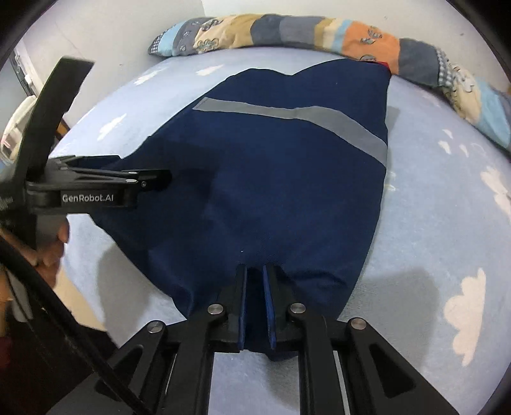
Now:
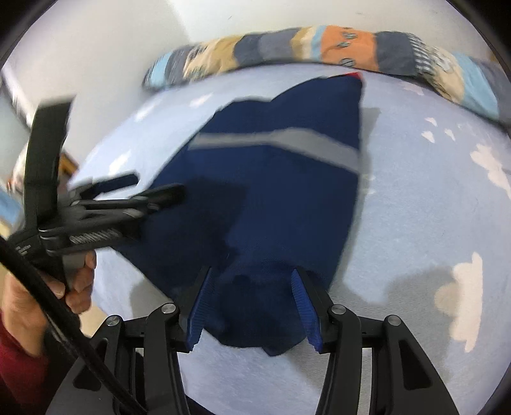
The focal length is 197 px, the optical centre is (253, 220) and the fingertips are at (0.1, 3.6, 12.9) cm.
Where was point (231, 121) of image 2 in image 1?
[245, 89]
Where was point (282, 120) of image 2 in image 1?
[304, 96]
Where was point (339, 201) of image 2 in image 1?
[367, 192]
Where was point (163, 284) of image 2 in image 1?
[146, 264]
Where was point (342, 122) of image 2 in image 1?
[370, 109]
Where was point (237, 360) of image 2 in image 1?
[233, 364]
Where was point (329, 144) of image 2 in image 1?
[356, 130]
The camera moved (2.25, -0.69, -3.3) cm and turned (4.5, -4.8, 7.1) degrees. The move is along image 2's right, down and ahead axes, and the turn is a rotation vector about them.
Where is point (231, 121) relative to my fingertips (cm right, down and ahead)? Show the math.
Same point in image 1: (245, 89)
Lens distortion: large, but it has little effect on this depth
Without the rotation = (245, 89) rotated by (-4.5, 4.8, -7.1) degrees = (247, 111)
Shift in x = 247 - 231 = 16 px
Pixels from centre = 247 - 253 = -6 px
Depth = (focal length · move right - pixels from centre · move ahead) / shift = (197 · 2.25 - (-6) · (-3.3)) / 16 = (443.25 - 19.8) / 16 = 423.45 / 16 = 26.5 cm
Right of the camera ≈ -3.3 cm
Down from the camera ≈ -14.8 cm
From the fingertips = (right, down, depth) - fingertips = (-3.3, -14.8, 26.5) - (0.1, 3.6, 12.9) = (-3.4, -18.4, 13.6) cm
Between the fingers? no
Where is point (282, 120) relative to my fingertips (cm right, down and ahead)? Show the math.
Same point in image 1: (304, 96)
Lens distortion: too large to triangulate
Depth by eye ≈ 21.0 cm
Right of the camera ≈ 3.4 cm
Down from the camera ≈ -11.9 cm
From the fingertips = (right, down, depth) - fingertips = (3.4, -11.9, 21.0) - (0.1, 3.6, 12.9) = (3.3, -15.5, 8.1) cm
Between the fingers? no
